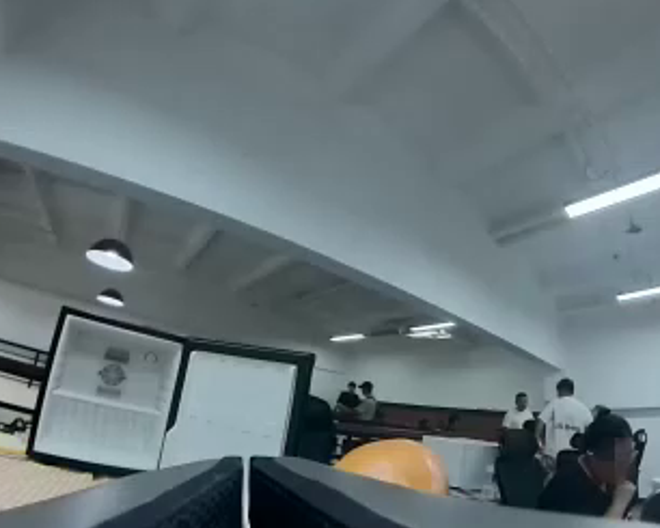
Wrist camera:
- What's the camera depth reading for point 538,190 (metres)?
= 3.82
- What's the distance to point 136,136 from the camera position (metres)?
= 1.81
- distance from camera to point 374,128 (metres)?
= 3.31
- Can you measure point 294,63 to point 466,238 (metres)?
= 2.69
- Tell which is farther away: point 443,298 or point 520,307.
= point 520,307
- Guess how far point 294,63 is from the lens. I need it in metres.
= 2.69
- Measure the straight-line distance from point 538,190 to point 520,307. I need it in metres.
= 1.64
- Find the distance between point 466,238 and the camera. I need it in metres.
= 3.95
